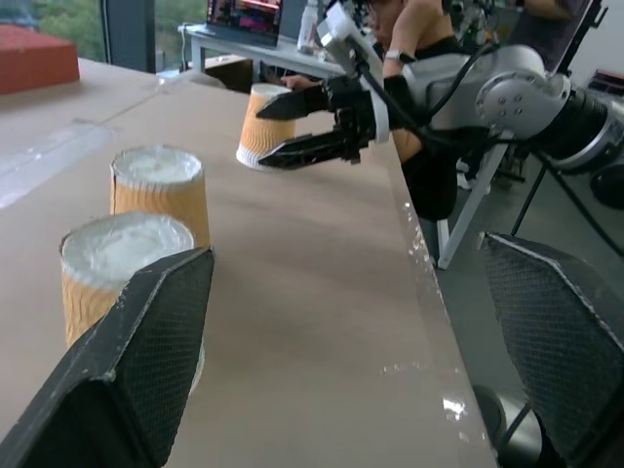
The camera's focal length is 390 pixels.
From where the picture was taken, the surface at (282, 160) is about 35.2 cm away.
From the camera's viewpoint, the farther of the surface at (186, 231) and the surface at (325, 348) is the surface at (325, 348).
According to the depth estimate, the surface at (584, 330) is 6.4 cm from the camera.
